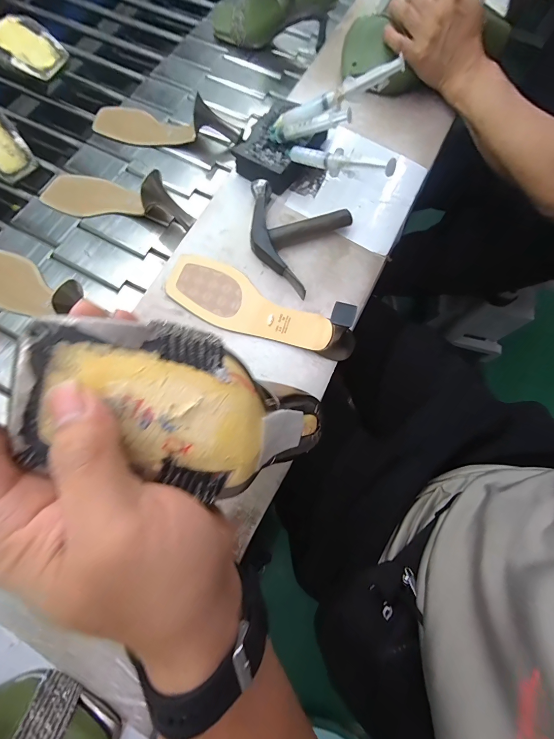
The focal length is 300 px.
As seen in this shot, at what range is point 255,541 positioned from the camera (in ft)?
2.358

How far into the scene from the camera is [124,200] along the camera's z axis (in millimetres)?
479

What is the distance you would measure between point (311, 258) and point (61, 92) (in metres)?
0.637

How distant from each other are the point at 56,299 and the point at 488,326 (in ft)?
3.734

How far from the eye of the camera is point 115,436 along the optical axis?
120mm

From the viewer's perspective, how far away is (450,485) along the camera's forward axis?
381 millimetres

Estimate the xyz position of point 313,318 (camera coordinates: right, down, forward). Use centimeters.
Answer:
(4.3, -6.1, 36.3)

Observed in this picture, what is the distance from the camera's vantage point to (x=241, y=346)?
363 millimetres

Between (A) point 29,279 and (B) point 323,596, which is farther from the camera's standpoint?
(A) point 29,279

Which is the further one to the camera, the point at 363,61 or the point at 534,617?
the point at 363,61

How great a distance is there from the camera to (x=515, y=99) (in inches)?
16.21

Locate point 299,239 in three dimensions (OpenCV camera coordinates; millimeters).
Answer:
(29, -170, 399)

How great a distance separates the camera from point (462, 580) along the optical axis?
26.7cm

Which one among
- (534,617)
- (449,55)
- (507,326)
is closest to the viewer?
(534,617)

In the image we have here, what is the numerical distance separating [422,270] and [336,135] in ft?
1.335

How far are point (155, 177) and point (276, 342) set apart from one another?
0.297 meters

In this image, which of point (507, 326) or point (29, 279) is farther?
point (507, 326)

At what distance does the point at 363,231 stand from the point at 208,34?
569 millimetres

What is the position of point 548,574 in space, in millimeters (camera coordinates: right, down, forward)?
(212, 160, 238)

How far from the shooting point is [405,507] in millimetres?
411

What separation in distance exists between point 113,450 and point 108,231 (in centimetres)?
47.6

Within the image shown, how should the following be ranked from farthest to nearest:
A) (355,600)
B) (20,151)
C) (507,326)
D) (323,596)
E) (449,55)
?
(507,326), (20,151), (449,55), (323,596), (355,600)

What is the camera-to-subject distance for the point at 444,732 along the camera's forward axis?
7.93 inches
